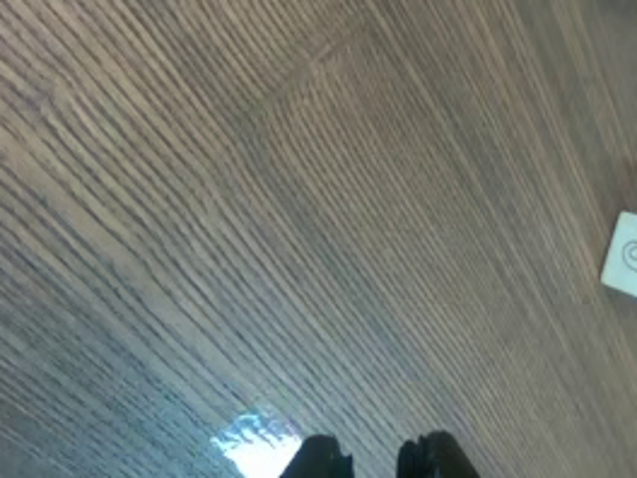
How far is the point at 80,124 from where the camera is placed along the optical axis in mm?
174

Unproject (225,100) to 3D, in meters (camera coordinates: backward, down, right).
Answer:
(-0.192, -0.034, -0.022)

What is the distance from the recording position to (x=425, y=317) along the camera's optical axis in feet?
0.83

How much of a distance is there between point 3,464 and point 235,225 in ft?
0.25

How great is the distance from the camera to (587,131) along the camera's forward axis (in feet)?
0.90

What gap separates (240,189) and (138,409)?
6.0 centimetres

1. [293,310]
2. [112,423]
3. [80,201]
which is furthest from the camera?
[293,310]

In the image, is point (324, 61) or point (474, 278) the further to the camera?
point (474, 278)

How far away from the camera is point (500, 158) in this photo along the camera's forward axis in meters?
0.25

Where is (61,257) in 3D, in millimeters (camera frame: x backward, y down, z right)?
(-181, 4, -57)

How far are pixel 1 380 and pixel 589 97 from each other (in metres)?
0.21

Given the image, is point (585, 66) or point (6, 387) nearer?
point (6, 387)

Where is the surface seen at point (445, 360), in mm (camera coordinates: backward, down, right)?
(-264, 41, 43)

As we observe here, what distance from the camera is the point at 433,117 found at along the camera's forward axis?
0.23m

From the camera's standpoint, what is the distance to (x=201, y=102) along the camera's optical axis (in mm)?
189

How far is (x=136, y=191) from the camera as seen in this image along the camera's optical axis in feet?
0.61

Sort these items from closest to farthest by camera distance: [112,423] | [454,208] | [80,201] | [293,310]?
[80,201] < [112,423] < [293,310] < [454,208]

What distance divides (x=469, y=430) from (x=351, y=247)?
0.10 metres

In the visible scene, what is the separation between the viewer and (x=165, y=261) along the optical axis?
0.20 metres

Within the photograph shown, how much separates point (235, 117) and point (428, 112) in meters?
0.06

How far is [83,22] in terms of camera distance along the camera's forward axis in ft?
0.55

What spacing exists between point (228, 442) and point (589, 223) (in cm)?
15.8

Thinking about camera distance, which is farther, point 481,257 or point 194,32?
point 481,257
